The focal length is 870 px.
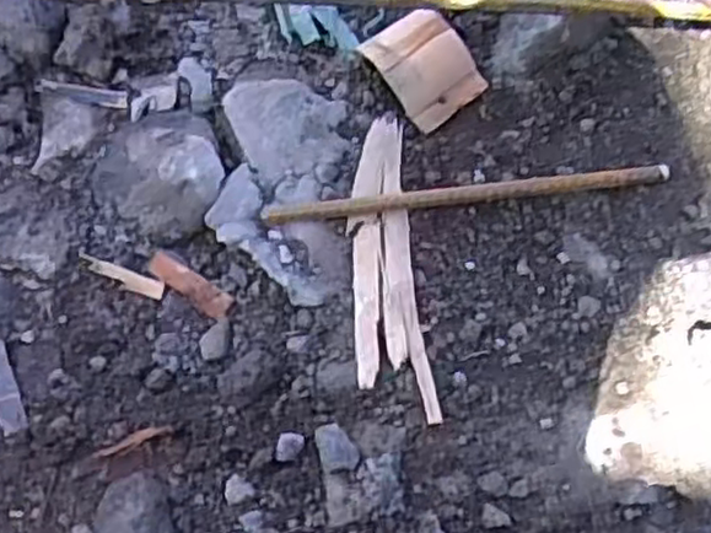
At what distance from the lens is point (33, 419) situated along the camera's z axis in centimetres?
50.8

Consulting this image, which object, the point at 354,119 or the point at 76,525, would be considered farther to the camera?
the point at 354,119

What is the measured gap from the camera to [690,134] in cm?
54.8

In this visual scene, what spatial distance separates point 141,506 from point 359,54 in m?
0.310

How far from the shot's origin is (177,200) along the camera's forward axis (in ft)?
1.738

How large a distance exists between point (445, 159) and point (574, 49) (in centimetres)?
11.0

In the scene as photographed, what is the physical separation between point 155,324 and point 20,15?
214 millimetres

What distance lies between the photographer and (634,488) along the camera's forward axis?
1.571ft

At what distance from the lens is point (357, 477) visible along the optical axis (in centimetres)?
49.4

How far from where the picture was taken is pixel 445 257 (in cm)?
53.6

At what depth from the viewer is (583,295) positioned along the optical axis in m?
0.523

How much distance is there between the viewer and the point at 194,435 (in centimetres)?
51.2

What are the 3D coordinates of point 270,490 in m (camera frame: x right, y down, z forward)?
(-0.049, 0.129, 0.500)

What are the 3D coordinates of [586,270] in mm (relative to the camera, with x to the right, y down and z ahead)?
(140, 3, 528)

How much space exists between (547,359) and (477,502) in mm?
94

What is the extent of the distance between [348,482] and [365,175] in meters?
0.189

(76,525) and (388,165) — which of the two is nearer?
(76,525)

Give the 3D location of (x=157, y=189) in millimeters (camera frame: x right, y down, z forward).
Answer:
(-120, -47, 529)

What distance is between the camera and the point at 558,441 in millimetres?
493

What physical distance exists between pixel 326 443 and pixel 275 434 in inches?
1.31
